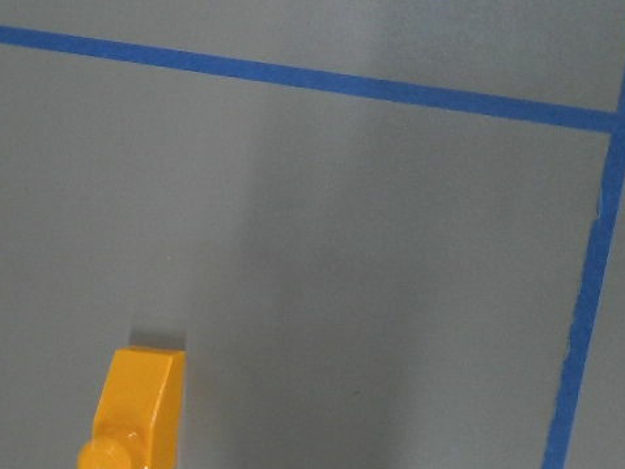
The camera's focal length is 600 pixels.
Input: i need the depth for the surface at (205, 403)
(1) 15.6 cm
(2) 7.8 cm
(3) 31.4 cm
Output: 3
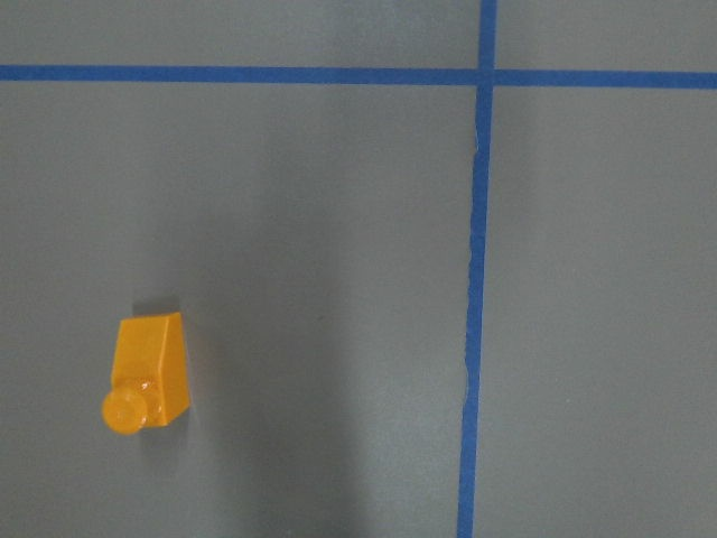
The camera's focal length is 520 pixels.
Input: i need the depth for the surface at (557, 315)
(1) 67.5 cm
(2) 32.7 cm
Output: 2
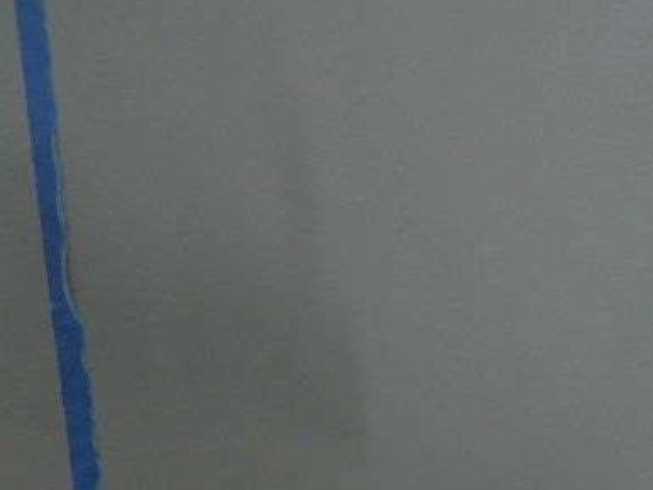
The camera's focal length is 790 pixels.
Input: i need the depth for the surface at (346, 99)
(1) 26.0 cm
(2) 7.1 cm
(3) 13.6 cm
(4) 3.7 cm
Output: 1
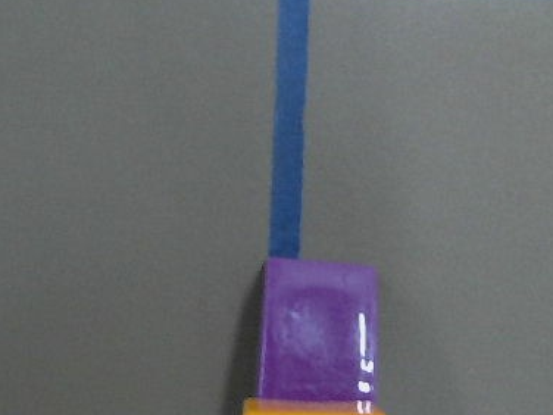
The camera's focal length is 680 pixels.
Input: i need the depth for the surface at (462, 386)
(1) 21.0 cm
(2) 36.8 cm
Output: 1
